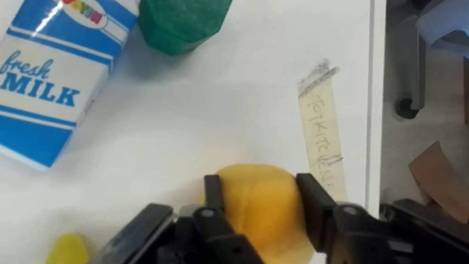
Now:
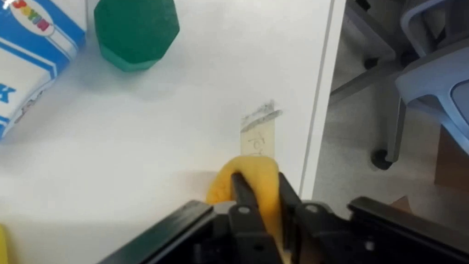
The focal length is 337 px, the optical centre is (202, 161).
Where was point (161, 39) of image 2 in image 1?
[216, 10]
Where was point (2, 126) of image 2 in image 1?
[71, 132]
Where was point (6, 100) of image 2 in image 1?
[72, 104]
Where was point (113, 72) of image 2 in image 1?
[159, 59]
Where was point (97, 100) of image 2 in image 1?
[148, 91]
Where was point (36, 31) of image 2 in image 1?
[90, 25]
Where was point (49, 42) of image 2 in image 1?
[104, 34]
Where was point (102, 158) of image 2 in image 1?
[162, 150]
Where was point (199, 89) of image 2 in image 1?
[248, 60]
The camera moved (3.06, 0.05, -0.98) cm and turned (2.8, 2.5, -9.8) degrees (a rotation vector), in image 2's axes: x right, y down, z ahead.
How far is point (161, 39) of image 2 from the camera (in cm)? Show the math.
Match in image 1: (216, 10)
Lens distortion: small
Corrected for the turn = (216, 10) rotated by (-2.8, -2.5, 9.8) degrees = (225, 33)
Parallax in x = 225 - 161 = 64 px
Pixels from centre = 225 - 202 = 23 px
Depth = (focal length × move right - pixels from centre × move ahead) / parallax = (337 × 3.06 - 23 × (-0.98)) / 64 = (1031.22 - (-22.54)) / 64 = 1053.76 / 64 = 16.5 cm
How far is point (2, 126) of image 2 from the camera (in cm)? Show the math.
Match in image 1: (71, 132)
Lens distortion: small
Corrected for the turn = (71, 132) rotated by (-2.8, -2.5, 9.8) degrees = (60, 125)
Parallax in x = 60 - 2 = 58 px
Pixels from centre = 60 - 202 = -142 px
Depth = (focal length × move right - pixels from centre × move ahead) / parallax = (337 × 3.06 - (-142) × (-0.98)) / 58 = (1031.22 - 139.16) / 58 = 892.06 / 58 = 15.4 cm
